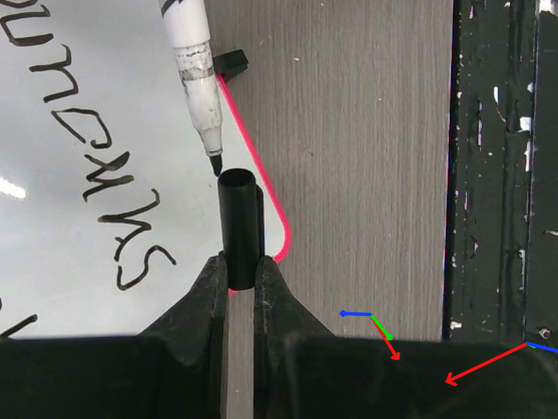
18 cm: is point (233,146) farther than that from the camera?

yes

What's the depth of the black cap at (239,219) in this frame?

about 12.2 cm

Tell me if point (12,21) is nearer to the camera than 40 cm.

yes

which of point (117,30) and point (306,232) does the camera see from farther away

point (306,232)

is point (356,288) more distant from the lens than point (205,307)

yes

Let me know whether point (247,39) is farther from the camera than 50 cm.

no

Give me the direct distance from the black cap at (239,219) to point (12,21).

about 22.4 cm

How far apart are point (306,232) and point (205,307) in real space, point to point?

about 28.6 cm

